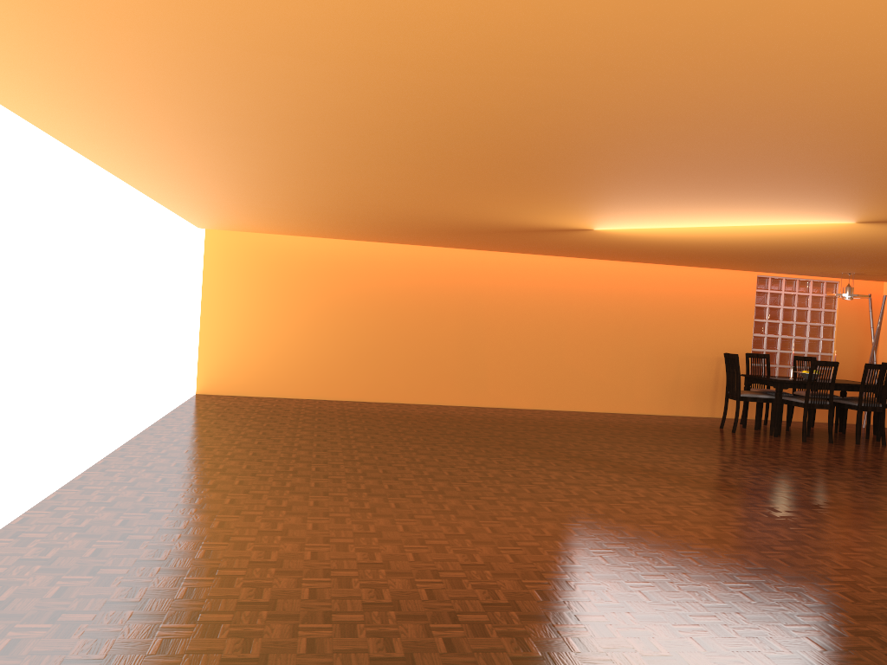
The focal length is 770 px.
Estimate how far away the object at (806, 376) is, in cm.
805.3
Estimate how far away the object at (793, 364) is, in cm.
792.9
